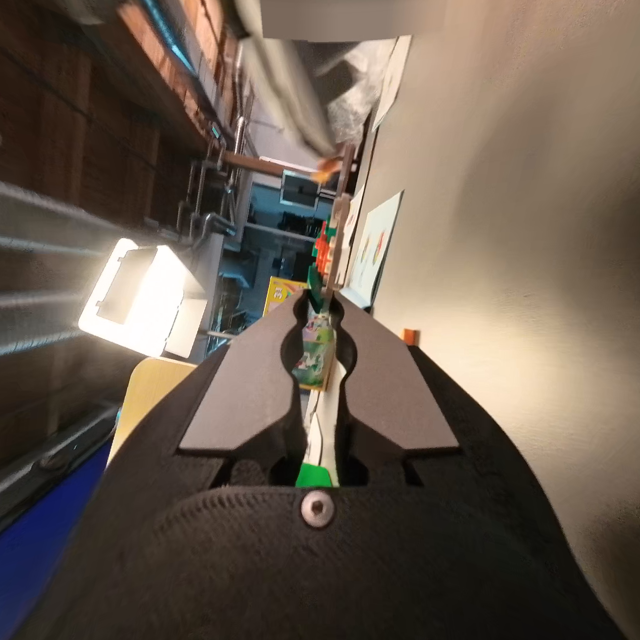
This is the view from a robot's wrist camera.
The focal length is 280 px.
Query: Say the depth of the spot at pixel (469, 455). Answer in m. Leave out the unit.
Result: 0.063
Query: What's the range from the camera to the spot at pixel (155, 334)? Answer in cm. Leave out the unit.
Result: 70.3
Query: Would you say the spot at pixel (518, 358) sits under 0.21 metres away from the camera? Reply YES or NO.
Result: YES.
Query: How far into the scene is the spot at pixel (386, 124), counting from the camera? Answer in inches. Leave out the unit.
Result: 17.9
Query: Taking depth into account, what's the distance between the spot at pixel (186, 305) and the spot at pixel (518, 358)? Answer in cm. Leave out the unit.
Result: 86.5
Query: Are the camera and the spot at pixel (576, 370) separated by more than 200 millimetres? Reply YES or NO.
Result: NO.
